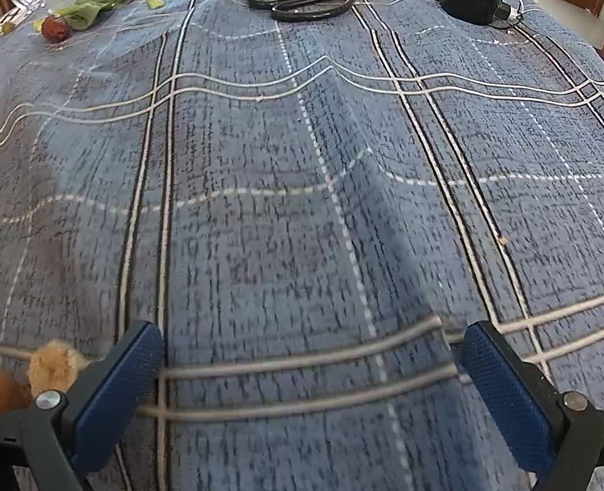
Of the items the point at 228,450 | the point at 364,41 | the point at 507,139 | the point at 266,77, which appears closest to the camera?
the point at 228,450

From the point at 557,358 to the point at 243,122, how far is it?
0.572 ft

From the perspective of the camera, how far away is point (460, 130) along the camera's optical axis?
16.6cm

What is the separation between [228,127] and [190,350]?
0.349ft

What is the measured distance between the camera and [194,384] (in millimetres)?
104

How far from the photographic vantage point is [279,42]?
21.5cm

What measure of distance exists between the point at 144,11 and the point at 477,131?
32.1 cm

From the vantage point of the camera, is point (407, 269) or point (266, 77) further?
point (266, 77)

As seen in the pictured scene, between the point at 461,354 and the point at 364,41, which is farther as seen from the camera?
the point at 364,41

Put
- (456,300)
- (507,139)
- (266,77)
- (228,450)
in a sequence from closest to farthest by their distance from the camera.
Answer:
(228,450)
(456,300)
(507,139)
(266,77)

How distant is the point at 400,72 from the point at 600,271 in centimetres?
16.0

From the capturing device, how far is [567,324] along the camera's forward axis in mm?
110

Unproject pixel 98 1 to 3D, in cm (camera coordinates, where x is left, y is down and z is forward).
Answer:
(23.3, -26.9, 28.2)

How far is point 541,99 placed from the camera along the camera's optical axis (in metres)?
0.188

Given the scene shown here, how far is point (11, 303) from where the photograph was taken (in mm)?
116

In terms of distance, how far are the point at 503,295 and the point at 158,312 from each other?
126 mm

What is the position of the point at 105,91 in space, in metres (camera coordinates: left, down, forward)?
(0.130, -0.099, 0.192)

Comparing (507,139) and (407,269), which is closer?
(407,269)

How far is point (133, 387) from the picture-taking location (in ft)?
0.282

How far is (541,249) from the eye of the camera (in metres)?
0.128

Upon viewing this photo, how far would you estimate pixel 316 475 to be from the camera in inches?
3.50

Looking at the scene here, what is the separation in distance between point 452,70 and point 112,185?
0.695 feet

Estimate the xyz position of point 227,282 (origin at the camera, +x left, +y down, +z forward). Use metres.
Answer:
(0.026, 0.013, 0.124)
